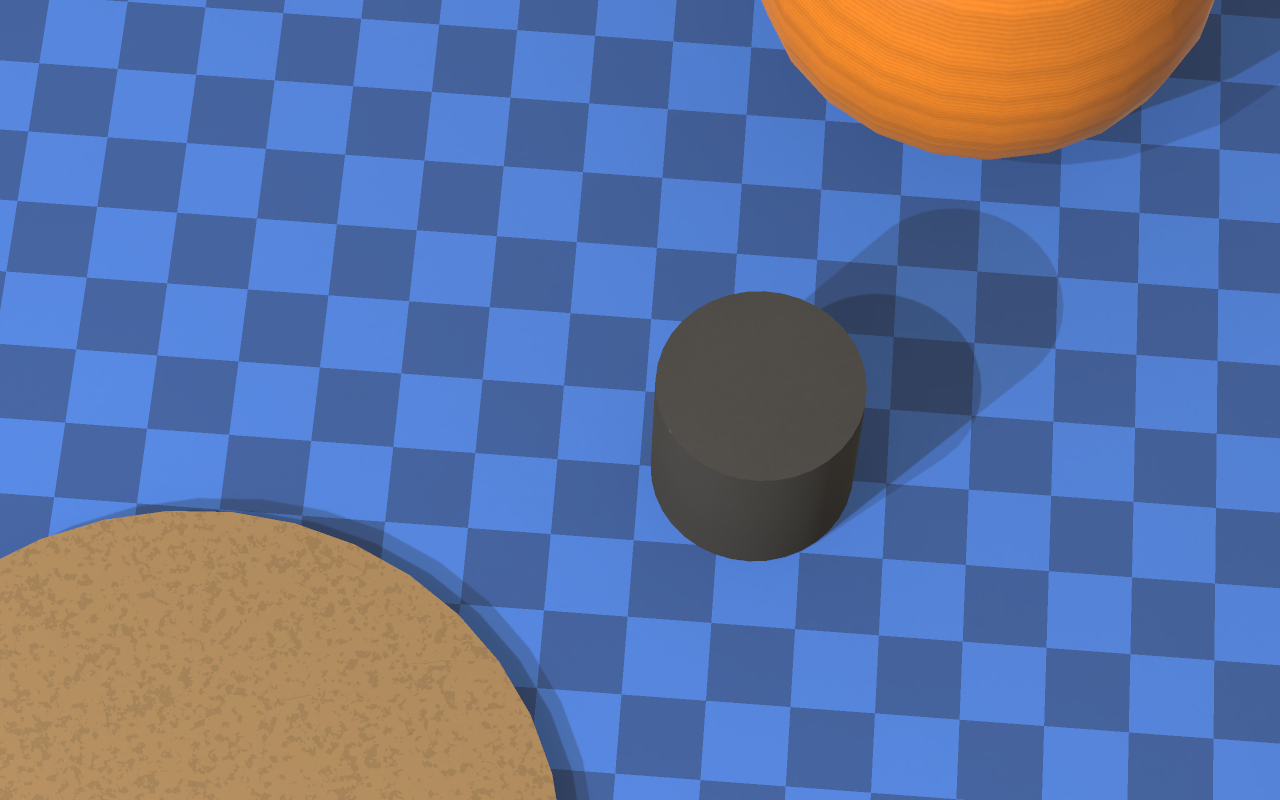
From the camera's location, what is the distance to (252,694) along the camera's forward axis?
53.7 cm

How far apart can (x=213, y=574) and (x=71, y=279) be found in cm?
5.1

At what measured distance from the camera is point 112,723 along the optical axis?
535 millimetres

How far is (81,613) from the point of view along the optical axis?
1.776 ft

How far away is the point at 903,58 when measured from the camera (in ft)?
1.77

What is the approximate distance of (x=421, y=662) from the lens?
53.9 centimetres

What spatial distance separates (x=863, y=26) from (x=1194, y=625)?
0.300ft

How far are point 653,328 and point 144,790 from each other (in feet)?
0.32

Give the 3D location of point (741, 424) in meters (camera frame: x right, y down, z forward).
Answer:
(0.013, 0.003, 0.531)

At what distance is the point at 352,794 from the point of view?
0.53m

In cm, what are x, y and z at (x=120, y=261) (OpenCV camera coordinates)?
(-7.2, -1.9, 56.9)

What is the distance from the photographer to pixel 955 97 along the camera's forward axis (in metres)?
0.54

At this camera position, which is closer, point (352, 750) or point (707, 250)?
point (352, 750)

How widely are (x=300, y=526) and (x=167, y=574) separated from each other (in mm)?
19

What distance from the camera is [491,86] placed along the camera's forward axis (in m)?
0.58
